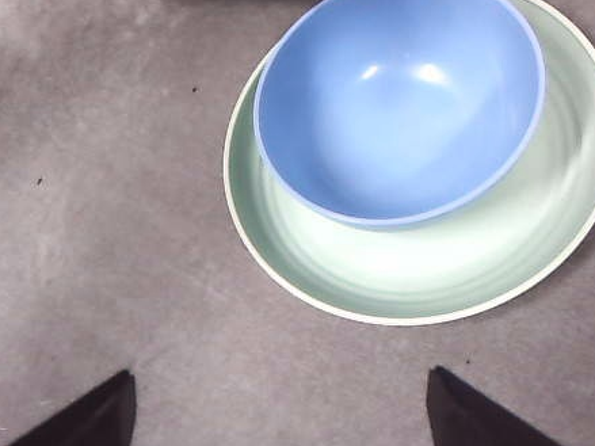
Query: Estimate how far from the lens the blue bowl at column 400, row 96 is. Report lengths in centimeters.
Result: It's 35.3 centimeters away.
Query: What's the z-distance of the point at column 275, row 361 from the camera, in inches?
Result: Around 12.7 inches.
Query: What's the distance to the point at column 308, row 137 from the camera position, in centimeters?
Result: It's 34.0 centimeters away.
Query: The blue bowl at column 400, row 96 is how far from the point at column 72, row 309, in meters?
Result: I'd say 0.232 meters.
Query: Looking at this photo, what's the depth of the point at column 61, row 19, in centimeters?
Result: Its depth is about 46.1 centimeters.
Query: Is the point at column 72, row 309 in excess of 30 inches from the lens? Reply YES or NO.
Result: NO
